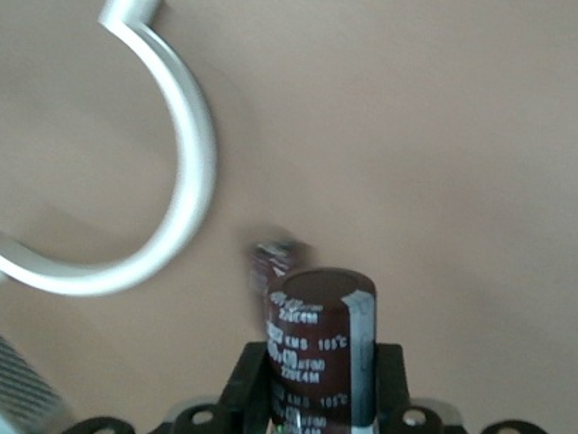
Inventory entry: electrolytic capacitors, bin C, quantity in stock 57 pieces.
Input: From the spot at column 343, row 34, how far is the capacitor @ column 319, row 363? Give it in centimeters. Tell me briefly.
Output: Estimated: 19.6 cm.
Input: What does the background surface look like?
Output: A plain, smooth beige surface
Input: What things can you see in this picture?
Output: Brown cylinders, a white curved piece, black gripper parts and a grey ridged object
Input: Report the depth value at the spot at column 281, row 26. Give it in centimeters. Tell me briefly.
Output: Roughly 28.9 cm from the viewpoint.
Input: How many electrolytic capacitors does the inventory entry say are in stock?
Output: The entry says 57 pieces are in stock.
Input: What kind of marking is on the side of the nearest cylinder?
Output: Pale printed letters and numbers, with a light stripe
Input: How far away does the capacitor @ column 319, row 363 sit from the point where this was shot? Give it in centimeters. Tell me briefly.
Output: Somewhere near 14.3 cm.
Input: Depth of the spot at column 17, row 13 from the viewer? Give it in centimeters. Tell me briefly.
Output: The spot at column 17, row 13 sits about 31.7 cm away.
